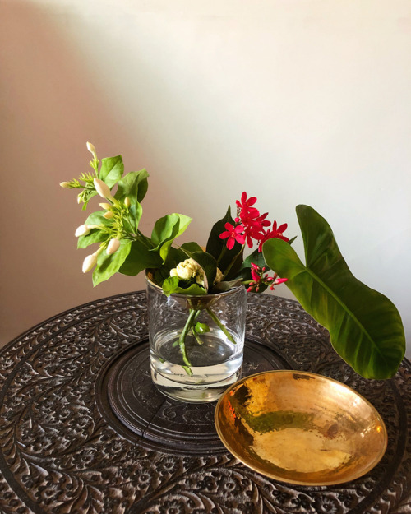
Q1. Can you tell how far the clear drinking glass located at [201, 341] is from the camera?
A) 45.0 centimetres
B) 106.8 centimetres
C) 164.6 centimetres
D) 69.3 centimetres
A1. D

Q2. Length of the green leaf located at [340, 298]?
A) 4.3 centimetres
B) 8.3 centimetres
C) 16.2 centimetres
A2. C

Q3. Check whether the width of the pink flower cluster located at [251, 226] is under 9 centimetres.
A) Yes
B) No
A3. A

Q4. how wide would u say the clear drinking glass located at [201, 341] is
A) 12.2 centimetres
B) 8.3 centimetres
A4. B

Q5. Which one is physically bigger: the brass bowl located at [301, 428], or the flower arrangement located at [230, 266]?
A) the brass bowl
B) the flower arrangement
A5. B

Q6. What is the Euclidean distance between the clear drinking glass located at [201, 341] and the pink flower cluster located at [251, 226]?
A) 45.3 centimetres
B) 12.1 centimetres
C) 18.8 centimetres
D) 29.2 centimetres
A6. B

